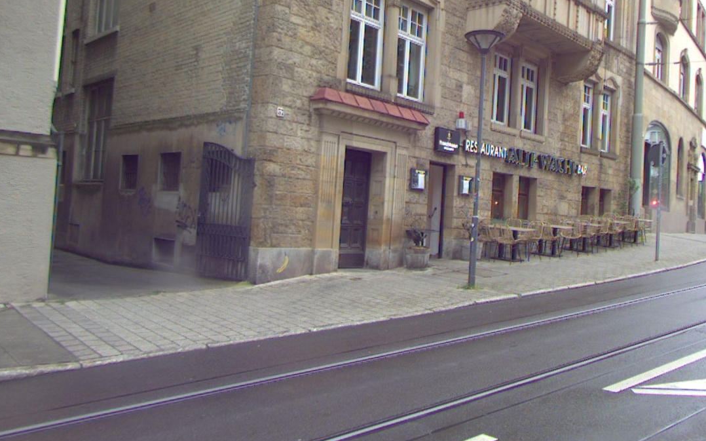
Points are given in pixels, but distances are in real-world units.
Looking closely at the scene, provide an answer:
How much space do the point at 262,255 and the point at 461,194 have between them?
595 centimetres

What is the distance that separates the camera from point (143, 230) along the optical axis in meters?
13.7

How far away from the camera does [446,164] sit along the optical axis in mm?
14713

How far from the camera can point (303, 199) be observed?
37.6 feet

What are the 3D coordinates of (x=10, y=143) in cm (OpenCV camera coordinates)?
(-429, -94, 816)

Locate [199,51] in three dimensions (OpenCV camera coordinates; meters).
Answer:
(-2.96, -3.14, 12.34)

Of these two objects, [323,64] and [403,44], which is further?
[403,44]

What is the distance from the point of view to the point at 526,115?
1766 cm

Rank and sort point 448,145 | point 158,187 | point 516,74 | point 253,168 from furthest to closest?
point 516,74
point 448,145
point 158,187
point 253,168

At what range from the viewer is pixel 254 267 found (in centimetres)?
1071

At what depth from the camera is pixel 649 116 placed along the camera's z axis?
2438 cm

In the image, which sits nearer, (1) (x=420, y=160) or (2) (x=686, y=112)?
(1) (x=420, y=160)

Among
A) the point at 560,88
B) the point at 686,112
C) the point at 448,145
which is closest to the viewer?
the point at 448,145

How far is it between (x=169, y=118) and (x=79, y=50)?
20.4 feet

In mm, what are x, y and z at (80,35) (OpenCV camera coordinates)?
(-7315, -4783, 17235)

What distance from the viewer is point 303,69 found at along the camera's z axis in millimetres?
11216

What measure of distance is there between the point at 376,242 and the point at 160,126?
16.4 feet

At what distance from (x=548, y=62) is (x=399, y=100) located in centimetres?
678

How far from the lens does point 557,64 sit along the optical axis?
1788 cm

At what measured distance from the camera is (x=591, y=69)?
19.9m

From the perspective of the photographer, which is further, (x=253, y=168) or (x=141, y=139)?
(x=141, y=139)

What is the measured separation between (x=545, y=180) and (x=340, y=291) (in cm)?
1009

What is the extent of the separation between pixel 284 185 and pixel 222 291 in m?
2.22
